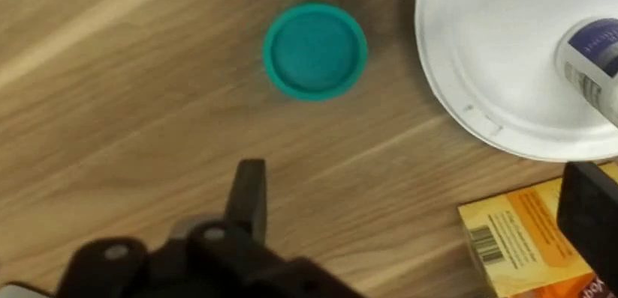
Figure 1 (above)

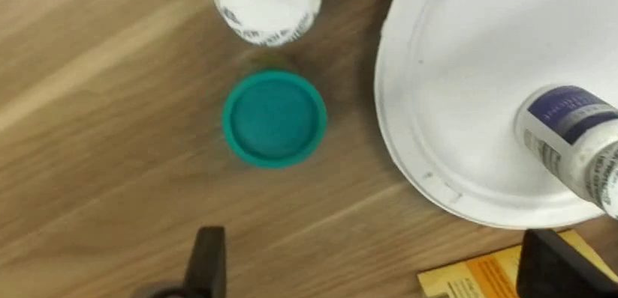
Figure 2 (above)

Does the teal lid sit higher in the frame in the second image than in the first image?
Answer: No
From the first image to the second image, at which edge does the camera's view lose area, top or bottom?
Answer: Bottom
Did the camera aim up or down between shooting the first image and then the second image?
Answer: Up
